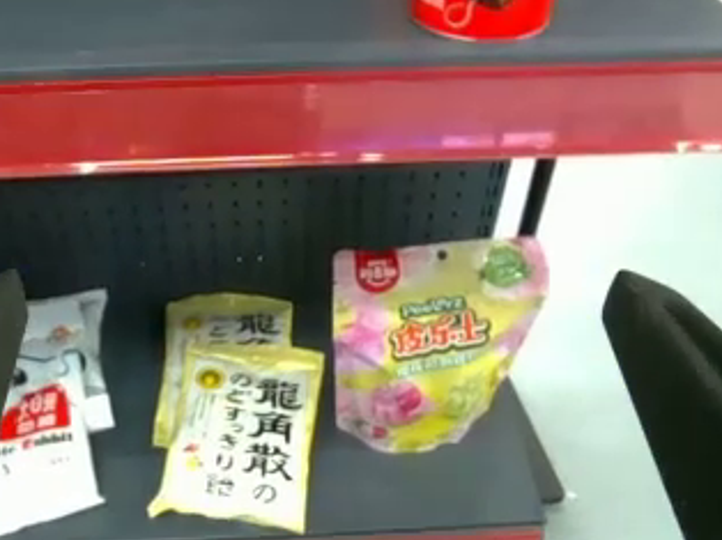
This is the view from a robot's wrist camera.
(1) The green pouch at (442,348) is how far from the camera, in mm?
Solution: 623 millimeters, roughly.
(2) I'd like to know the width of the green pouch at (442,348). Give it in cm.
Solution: About 16.5 centimeters.
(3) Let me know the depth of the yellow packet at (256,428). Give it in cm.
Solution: It's 67.7 centimeters away.
